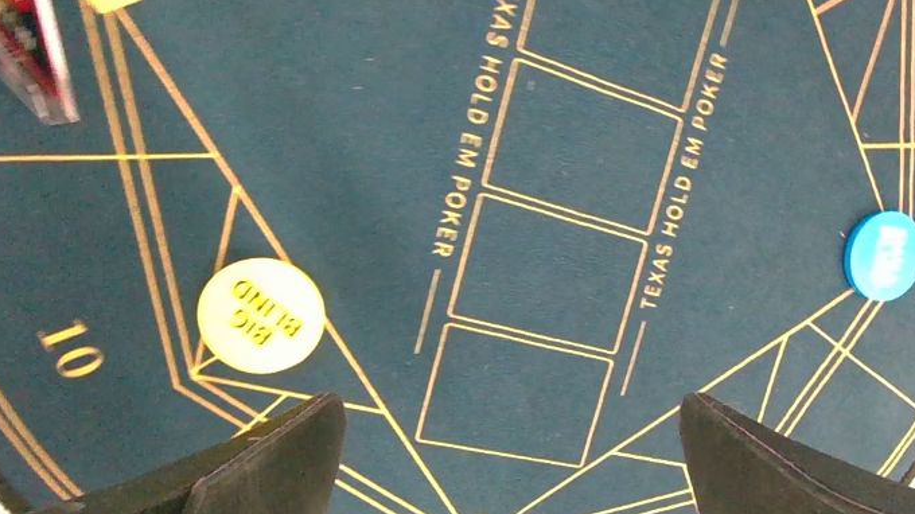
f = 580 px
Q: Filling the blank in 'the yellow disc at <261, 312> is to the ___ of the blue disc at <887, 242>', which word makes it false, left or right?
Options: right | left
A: right
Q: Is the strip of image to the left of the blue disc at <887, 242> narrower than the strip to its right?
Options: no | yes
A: no
